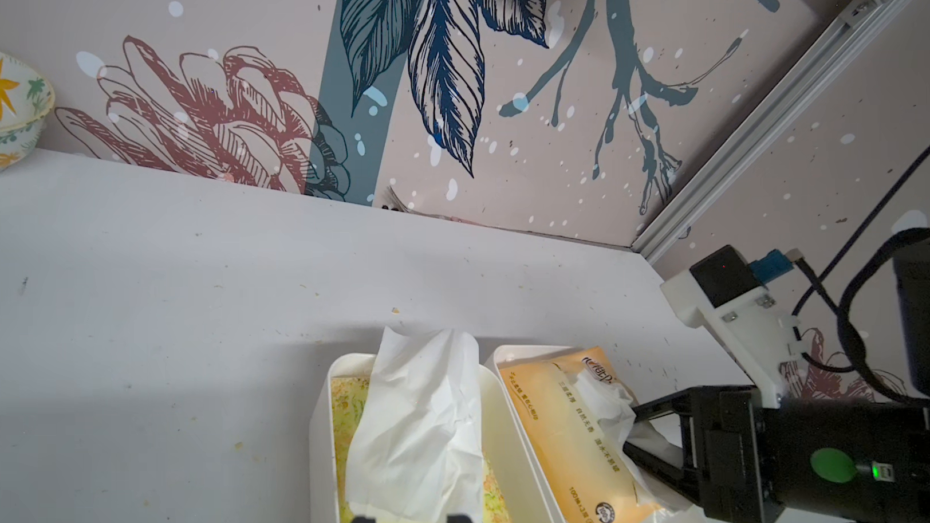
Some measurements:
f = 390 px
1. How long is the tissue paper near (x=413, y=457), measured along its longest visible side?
around 10.7 cm
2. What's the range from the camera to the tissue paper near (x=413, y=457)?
around 20.2 cm
